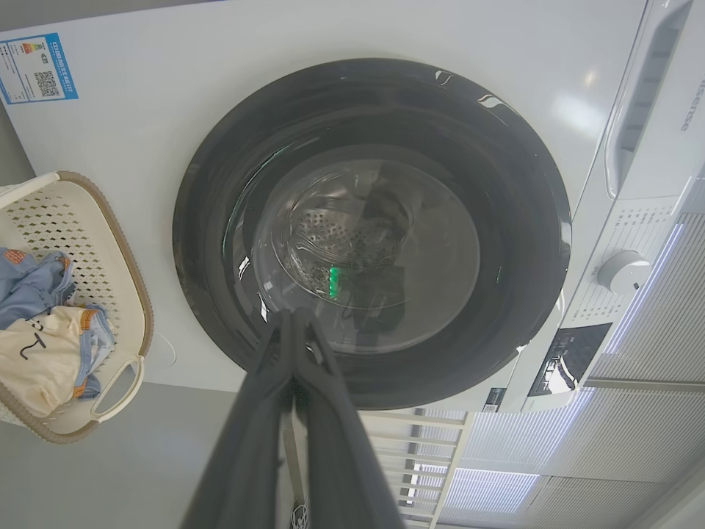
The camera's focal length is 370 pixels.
Compute the norm of the vector from the knob at <622, 270> to the door at <515, 221>. Roughly is fine.
156 mm
width check, the knob at <622, 270> vs 110 mm: is it wider
True or false?
false
how far away is the knob at <622, 270> from the camera in this shot
Roughly is fine.
416 mm
